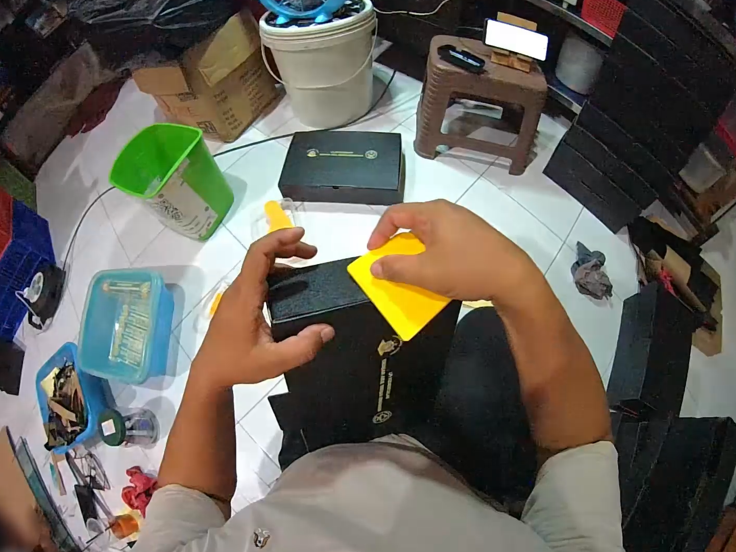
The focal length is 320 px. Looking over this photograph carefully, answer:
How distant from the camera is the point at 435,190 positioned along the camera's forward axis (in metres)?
0.818

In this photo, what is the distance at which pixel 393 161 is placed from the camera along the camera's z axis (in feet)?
2.547

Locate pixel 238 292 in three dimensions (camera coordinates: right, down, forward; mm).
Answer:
(-111, 14, 261)

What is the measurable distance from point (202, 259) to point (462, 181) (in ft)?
2.378

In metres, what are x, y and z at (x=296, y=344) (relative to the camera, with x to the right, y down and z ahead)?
(-0.061, 0.058, 0.266)

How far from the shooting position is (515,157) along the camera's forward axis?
2.635 feet

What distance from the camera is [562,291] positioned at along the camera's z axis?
71.0 centimetres

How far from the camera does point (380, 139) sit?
0.798 metres

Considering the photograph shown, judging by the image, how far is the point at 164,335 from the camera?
2.144 feet

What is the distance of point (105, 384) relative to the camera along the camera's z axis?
2.080 feet

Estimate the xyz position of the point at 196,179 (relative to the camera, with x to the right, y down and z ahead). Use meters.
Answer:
(-0.394, -0.232, 0.649)

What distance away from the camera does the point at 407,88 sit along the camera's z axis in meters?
0.996

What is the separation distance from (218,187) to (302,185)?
223 millimetres

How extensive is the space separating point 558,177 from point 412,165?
440mm

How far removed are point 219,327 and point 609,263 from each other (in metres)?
0.946

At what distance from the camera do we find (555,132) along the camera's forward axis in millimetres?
900

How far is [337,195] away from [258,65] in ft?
1.679
